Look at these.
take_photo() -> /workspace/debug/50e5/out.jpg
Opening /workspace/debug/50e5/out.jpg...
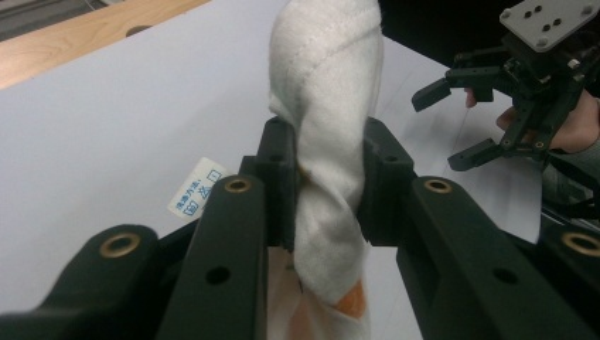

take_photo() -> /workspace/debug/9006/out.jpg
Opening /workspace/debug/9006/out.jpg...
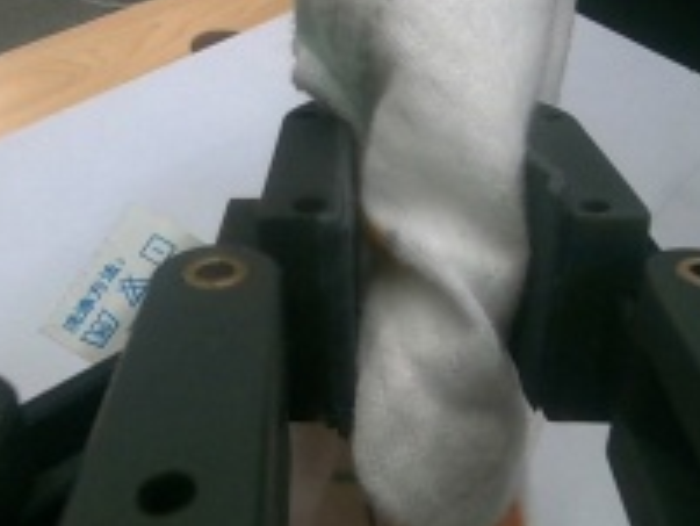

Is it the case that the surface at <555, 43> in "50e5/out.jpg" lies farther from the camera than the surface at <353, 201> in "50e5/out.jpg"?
Yep.

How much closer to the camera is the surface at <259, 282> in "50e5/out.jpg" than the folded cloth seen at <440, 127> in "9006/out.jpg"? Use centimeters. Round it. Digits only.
3

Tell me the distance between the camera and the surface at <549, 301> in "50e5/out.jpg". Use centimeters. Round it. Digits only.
5

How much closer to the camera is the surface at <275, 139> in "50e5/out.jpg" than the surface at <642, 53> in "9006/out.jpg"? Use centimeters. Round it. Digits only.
50

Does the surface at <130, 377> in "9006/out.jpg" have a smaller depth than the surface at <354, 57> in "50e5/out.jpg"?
Yep.

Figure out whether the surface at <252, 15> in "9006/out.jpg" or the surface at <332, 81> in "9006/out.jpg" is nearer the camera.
surface at <332, 81> in "9006/out.jpg"

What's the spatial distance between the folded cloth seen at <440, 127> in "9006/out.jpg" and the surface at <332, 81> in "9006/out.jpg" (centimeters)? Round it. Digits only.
2

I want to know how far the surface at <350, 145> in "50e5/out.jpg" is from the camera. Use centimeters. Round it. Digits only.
9

